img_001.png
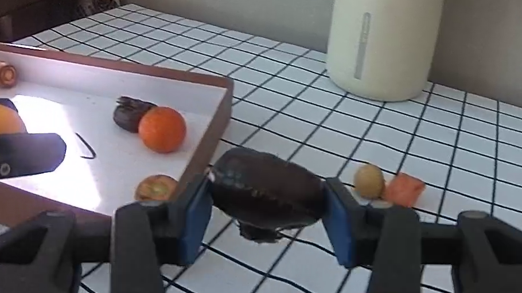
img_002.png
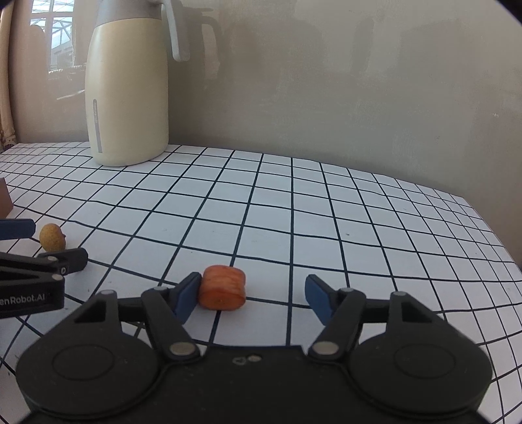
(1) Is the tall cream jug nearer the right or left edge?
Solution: left
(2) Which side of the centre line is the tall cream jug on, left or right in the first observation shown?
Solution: right
